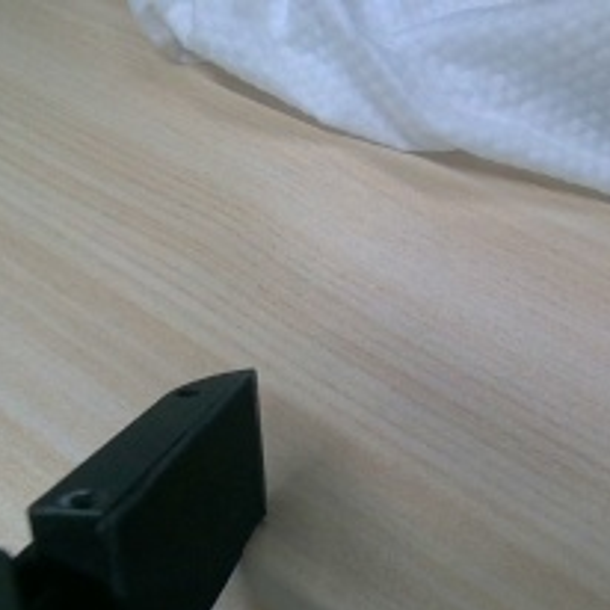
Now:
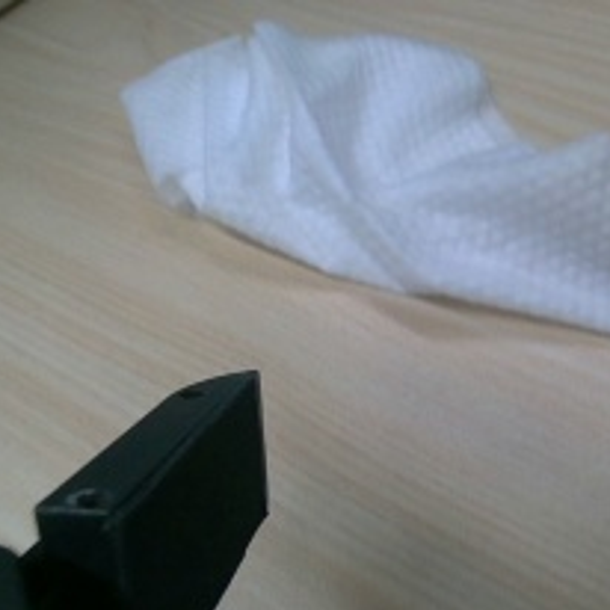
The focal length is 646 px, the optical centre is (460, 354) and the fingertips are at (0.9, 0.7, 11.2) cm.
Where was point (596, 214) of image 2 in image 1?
out of view
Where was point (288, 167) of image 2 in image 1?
[286, 5]
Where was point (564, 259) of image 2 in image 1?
[585, 121]
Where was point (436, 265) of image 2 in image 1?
[445, 115]
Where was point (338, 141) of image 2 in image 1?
out of view
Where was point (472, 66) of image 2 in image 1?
out of view
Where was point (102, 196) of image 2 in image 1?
[78, 36]
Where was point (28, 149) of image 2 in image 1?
out of view
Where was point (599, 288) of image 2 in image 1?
out of view
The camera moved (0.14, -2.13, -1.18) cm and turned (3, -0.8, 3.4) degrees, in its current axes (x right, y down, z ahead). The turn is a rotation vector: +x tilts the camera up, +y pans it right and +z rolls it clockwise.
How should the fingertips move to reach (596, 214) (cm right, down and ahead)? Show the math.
Match in image 1: out of view, so can't triangulate
Estimated depth ≈ 13.9 cm
Right of the camera = (x - centre x) * depth / focal length = (596 - 460) * 13.9 / 646 = 2.9 cm
Down from the camera = (y - centre y) * depth / focal length = (214 - 354) * 13.9 / 646 = -3.0 cm
From the fingertips = (right, down, depth) - fingertips = (2.9, -3.0, 13.9) - (0.9, 0.7, 11.2) = (2.0, -3.7, 2.7) cm
Would the fingertips close on that exact spot? no
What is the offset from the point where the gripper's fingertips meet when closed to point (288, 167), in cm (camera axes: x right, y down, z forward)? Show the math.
Match in image 1: (286, 5)
Lens distortion: small
With the camera's turn undone = (286, 5) rotated by (-3, 0.8, -3.4) degrees = (281, 59)
Disparity in y = 59 - 167 = -108 px
Pixels from centre = 59 - 354 = -295 px
Depth = (focal length * move down - pixels from centre * move ahead) / disparity = (646 * (-2.13) - (-295) * (-1.18)) / (-108) = (-1375.98 - 348.1) / (-108) = -1724.08 / (-108) = 16.0 cm
Right of the camera = (x - centre x) * depth / focal length = (288 - 460) * 16.0 / 646 = -4.3 cm
Down from the camera = (y - centre y) * depth / focal length = (167 - 354) * 16.0 / 646 = -4.6 cm
From the fingertips = (right, down, depth) - fingertips = (-4.3, -4.6, 16.0) - (0.9, 0.7, 11.2) = (-5.2, -5.3, 4.8) cm
Would the fingertips close on that exact spot? no
